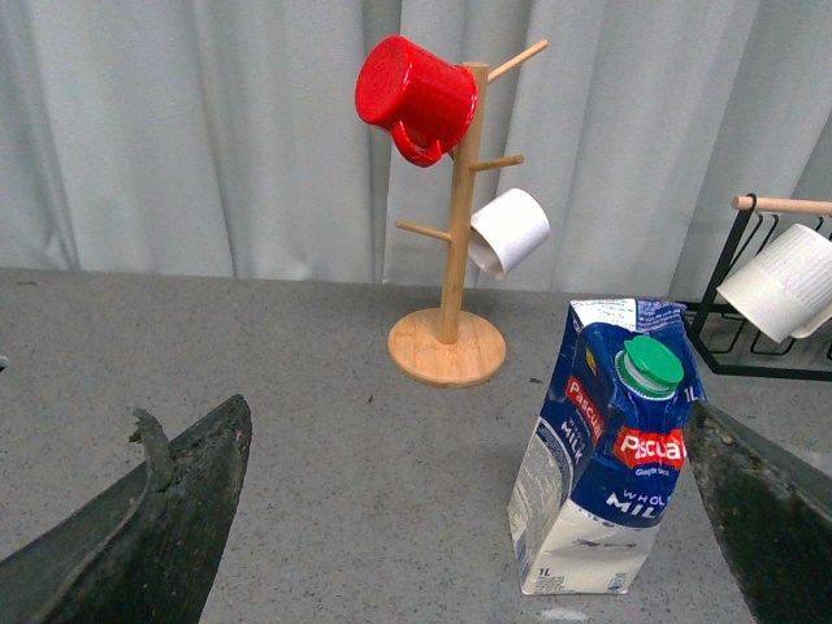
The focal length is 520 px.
<question>Which is farther from the spot the photo was taken from, the red mug at pixel (417, 96) or the wooden mug tree at pixel (443, 345)?</question>
<answer>Out of the red mug at pixel (417, 96) and the wooden mug tree at pixel (443, 345), the one further from the camera is the wooden mug tree.</answer>
<question>Do you know how wide the red mug at pixel (417, 96) is (millimeters)?</question>
<answer>To fit around the red mug at pixel (417, 96), the fingers should spread 93 mm.</answer>
<question>Looking at this photo, what's the depth of the carton at pixel (605, 455) (millimeters)?</question>
<answer>The distance between the lens and the carton at pixel (605, 455) is 265 mm.</answer>
